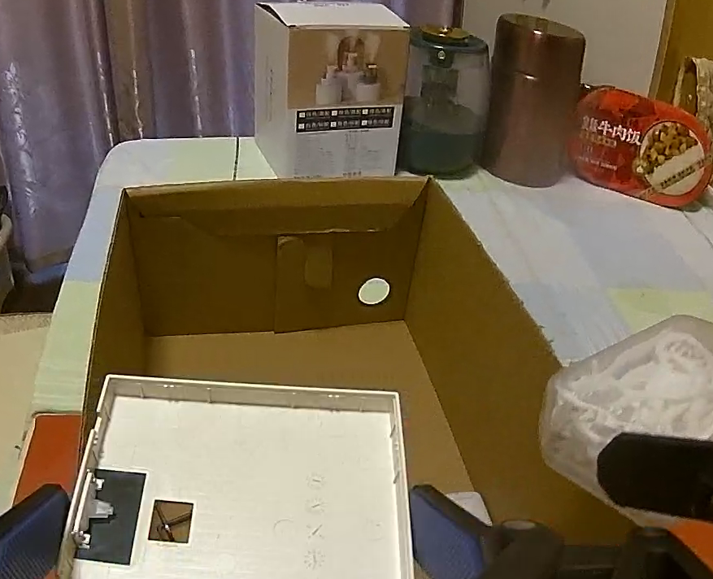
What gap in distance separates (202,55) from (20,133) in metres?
0.549

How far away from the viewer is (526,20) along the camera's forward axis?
2.146ft

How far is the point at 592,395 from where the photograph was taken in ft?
0.543

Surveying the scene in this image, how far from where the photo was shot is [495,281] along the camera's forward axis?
13.14 inches

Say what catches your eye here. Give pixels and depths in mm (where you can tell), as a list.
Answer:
- red oval food tin (644, 145): 715 mm
- open cardboard box (480, 309): 354 mm
- table (660, 260): 627 mm
- copper canister (536, 100): 668 mm
- dark green glass jar (445, 103)
- white product box (328, 87): 593 mm

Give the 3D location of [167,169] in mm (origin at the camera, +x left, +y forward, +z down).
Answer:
(212, 661, -140)

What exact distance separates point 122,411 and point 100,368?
4.13 inches

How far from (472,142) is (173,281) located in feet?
1.382

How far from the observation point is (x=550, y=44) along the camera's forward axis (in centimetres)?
63.2

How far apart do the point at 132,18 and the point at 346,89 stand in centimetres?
93.9

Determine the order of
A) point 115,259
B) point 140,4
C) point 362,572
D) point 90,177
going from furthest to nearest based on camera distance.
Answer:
point 90,177
point 140,4
point 115,259
point 362,572

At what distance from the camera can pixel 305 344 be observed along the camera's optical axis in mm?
456

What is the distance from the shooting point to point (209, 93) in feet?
4.783

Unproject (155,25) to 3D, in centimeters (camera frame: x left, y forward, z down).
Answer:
(46.0, 132.6, -65.6)

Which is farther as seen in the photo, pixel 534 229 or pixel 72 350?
pixel 534 229

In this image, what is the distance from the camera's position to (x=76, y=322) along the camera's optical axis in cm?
44.8

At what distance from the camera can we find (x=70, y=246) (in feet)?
5.375

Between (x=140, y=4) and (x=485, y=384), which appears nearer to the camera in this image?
(x=485, y=384)
